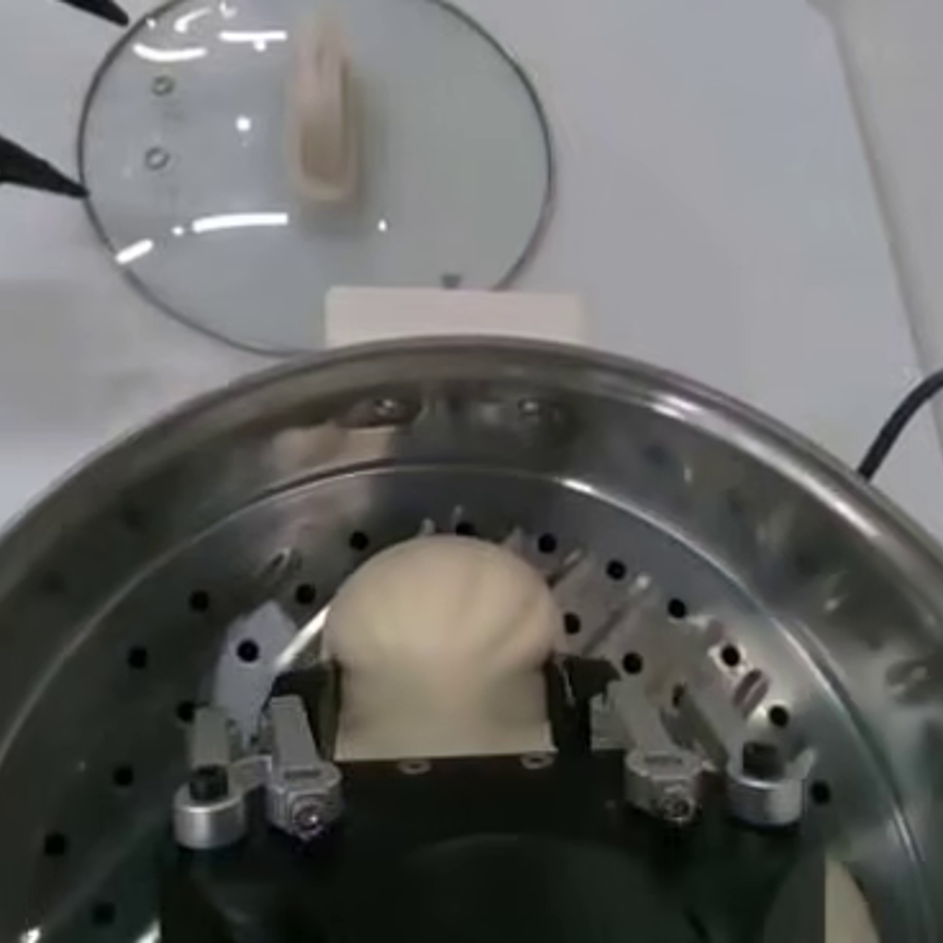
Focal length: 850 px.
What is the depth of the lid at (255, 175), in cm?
49.8
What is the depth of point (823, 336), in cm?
49.6
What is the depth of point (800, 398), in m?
0.48
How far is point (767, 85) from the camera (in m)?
0.56
